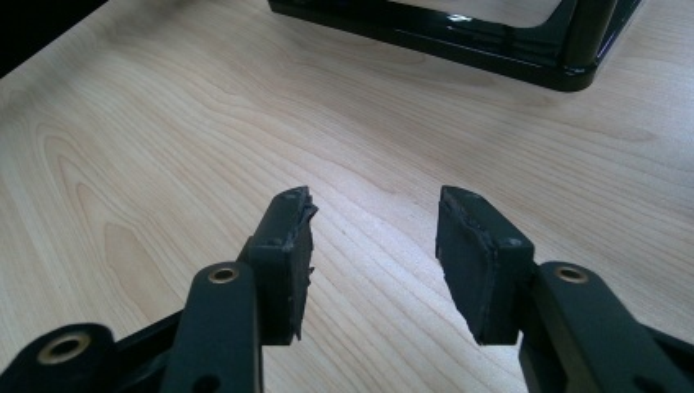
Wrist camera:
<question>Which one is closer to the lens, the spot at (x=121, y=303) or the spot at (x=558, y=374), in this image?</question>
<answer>the spot at (x=558, y=374)</answer>
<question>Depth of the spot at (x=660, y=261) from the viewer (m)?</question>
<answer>0.145 m</answer>
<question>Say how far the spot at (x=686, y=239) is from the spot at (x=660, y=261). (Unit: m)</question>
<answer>0.015 m</answer>
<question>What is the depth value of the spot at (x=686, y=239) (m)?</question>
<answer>0.147 m</answer>
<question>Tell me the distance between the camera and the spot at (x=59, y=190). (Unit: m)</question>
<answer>0.273 m</answer>
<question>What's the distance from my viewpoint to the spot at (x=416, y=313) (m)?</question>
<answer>0.160 m</answer>
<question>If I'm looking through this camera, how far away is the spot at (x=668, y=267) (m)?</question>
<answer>0.143 m</answer>
